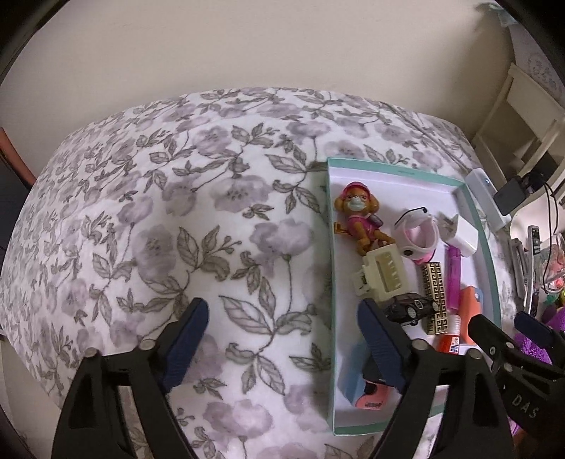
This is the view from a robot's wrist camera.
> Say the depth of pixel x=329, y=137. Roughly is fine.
30 centimetres
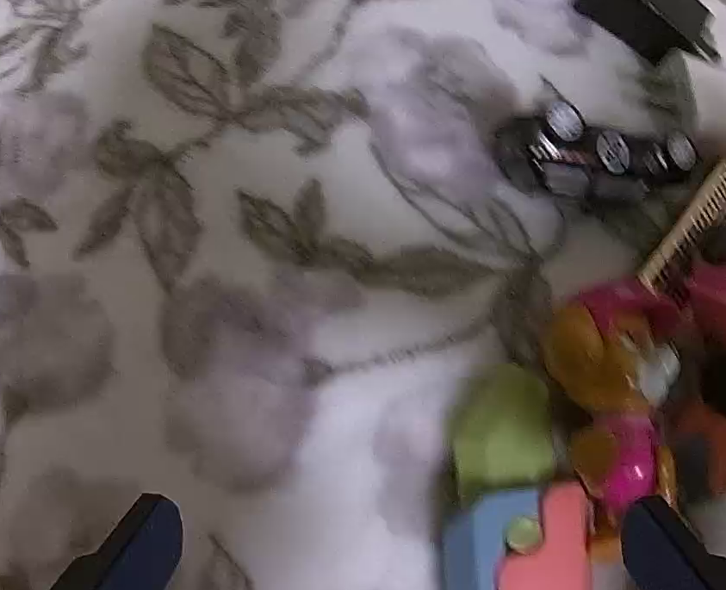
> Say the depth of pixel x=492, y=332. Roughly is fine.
16 centimetres
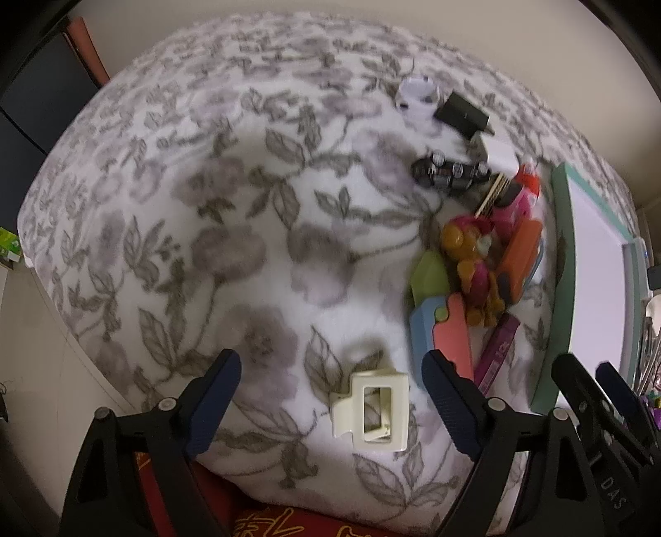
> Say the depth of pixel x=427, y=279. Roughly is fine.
16 centimetres
